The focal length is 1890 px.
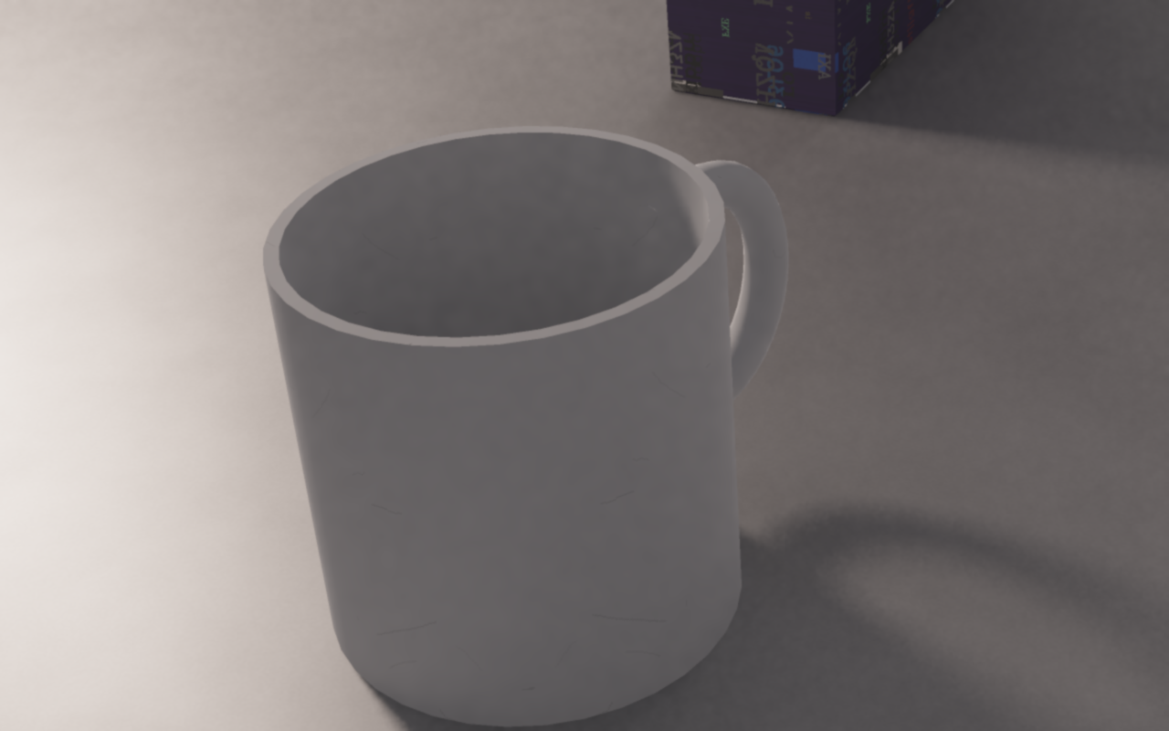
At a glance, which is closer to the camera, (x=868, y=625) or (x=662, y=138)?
(x=868, y=625)

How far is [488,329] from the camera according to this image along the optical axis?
1.363 feet

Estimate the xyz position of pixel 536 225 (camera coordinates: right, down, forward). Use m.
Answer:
(-0.010, -0.030, 0.402)

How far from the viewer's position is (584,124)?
1.962ft

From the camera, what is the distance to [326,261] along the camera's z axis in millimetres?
382

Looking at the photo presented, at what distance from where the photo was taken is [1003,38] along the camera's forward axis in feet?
2.064

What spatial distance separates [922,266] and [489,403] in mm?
211

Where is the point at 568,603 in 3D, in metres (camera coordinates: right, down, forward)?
(-0.003, 0.044, 0.351)

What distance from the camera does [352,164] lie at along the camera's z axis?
0.384 m

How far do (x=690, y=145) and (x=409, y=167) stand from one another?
20.3 cm

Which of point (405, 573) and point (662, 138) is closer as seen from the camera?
point (405, 573)

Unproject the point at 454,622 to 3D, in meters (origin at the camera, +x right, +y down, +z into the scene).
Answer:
(-0.024, 0.048, 0.354)

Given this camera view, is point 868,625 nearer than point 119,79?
Yes

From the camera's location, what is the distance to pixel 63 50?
688 mm

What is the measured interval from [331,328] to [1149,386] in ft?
0.704

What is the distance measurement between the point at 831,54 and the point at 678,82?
0.187ft

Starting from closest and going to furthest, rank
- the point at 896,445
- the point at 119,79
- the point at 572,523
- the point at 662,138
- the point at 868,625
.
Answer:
the point at 572,523
the point at 868,625
the point at 896,445
the point at 662,138
the point at 119,79

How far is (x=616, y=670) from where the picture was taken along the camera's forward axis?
363 mm

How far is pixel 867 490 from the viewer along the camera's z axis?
0.422 metres

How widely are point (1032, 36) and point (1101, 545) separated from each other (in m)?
0.277

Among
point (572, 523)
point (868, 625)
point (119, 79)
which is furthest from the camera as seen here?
point (119, 79)

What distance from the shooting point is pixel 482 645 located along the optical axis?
0.356m

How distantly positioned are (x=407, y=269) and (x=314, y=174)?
0.191m
